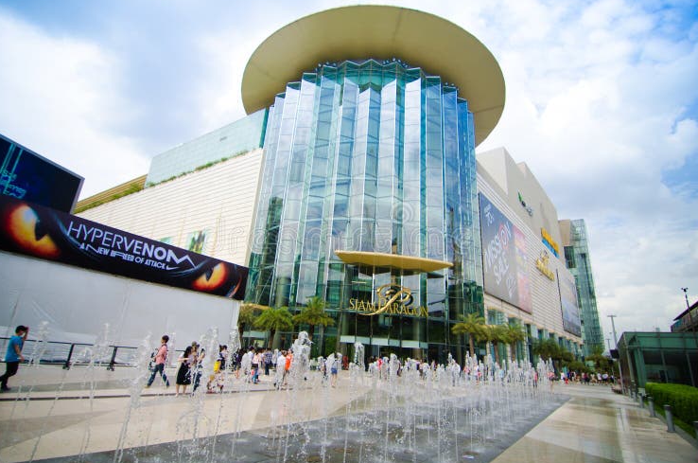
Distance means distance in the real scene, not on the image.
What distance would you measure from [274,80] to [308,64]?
4627 mm

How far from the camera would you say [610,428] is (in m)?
9.99

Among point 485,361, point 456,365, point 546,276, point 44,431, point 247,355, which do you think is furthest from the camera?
point 546,276

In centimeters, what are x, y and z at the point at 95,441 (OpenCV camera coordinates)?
(-378, 312, 526)

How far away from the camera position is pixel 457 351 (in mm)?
28967

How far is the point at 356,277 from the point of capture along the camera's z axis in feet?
91.9

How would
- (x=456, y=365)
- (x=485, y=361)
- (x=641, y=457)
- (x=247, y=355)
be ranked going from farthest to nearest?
(x=485, y=361)
(x=456, y=365)
(x=247, y=355)
(x=641, y=457)

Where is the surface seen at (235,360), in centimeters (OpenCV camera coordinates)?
(-561, 632, 1748)

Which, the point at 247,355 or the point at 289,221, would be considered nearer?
the point at 247,355

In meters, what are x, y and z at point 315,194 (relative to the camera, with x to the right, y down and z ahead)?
(-2.87, -3.17, 30.23)

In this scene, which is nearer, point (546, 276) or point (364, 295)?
point (364, 295)

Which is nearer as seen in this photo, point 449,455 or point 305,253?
point 449,455

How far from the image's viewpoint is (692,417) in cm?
943

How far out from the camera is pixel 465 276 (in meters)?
31.8

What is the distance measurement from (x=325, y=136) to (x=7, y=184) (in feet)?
74.6

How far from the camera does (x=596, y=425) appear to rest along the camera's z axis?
1033cm

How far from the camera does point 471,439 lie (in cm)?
736

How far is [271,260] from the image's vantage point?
30056 mm

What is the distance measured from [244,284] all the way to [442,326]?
656 inches

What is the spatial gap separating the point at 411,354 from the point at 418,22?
2799 centimetres

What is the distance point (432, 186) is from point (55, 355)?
26.7 meters

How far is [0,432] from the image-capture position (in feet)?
16.8

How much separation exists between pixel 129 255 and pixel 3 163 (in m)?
5.42
